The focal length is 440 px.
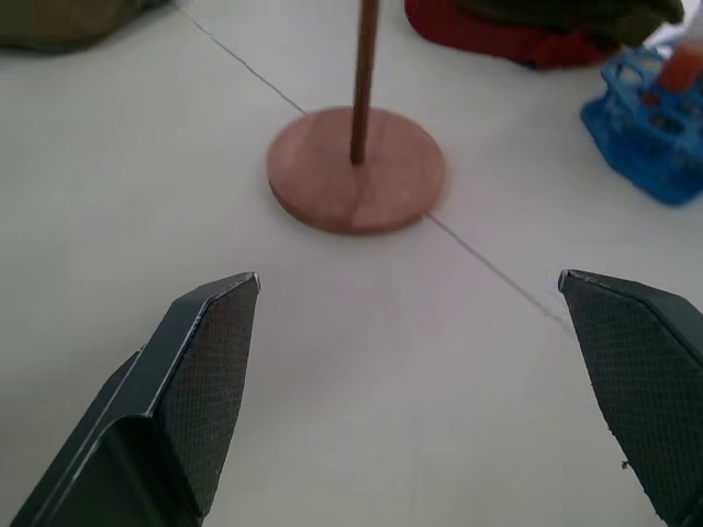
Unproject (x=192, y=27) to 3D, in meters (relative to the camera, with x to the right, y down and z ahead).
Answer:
(-0.180, -0.272, 0.496)

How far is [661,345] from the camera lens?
0.224ft

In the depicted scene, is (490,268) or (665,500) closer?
(665,500)

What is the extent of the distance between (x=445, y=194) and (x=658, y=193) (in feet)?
0.62

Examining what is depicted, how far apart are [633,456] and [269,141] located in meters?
0.36

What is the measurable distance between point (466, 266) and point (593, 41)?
342 mm

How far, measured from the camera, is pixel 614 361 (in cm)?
8.1

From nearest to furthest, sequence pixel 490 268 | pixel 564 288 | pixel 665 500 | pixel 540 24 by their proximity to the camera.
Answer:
pixel 665 500 < pixel 564 288 < pixel 490 268 < pixel 540 24

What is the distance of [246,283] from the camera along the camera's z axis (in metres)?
0.09

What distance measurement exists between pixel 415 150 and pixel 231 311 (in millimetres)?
321

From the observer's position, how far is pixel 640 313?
0.240 ft

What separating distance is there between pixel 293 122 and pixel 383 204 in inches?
4.89

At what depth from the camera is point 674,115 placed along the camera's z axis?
0.36 metres

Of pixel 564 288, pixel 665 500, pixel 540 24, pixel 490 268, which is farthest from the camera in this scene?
pixel 540 24

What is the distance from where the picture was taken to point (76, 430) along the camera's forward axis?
5.6cm

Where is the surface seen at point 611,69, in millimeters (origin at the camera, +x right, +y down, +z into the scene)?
(241, -178, 394)

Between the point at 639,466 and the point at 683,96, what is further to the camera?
the point at 683,96

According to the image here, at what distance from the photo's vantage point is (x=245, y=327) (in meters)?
0.09

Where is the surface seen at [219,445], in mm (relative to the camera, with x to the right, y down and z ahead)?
(-22, 32, 75)

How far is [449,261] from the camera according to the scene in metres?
0.32

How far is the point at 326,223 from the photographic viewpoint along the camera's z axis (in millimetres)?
318

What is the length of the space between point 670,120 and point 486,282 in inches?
9.06

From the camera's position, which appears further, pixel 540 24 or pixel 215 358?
pixel 540 24
